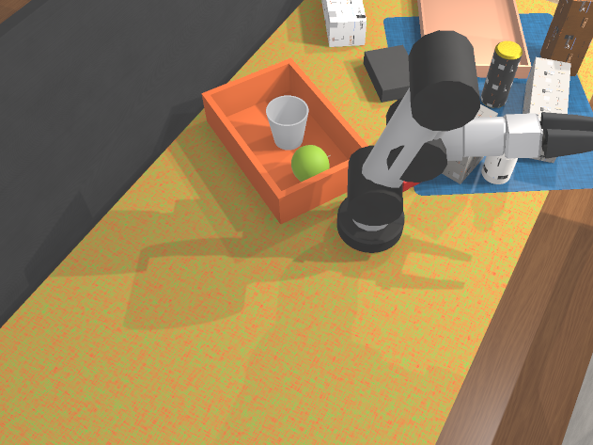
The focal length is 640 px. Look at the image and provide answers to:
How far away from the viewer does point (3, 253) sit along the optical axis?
1.034m

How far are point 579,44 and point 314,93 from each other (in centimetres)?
56.3

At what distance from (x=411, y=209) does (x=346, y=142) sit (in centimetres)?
17.8

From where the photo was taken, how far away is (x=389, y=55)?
1.370 metres

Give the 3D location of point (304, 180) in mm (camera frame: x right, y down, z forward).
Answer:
(16, -77, 1171)

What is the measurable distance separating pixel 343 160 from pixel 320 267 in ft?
0.808

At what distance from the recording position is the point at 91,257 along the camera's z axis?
1.126m

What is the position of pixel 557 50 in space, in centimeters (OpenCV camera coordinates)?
(54.5, -35.9, 132.3)

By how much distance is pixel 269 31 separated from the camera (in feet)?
4.985

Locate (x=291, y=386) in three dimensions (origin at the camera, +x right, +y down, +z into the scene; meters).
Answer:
(-0.007, 0.252, 0.979)

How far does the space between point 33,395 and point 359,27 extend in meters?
0.967

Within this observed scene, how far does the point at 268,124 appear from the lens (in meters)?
1.300

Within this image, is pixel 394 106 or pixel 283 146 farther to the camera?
pixel 283 146

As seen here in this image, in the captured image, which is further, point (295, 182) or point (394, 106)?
point (295, 182)

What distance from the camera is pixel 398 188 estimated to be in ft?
3.348

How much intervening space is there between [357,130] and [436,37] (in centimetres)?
44.5

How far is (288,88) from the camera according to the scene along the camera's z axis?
4.426ft

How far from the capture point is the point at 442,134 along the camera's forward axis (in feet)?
3.051

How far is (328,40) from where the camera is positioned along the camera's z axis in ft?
4.749

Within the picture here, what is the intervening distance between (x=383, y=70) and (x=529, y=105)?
30.6 centimetres
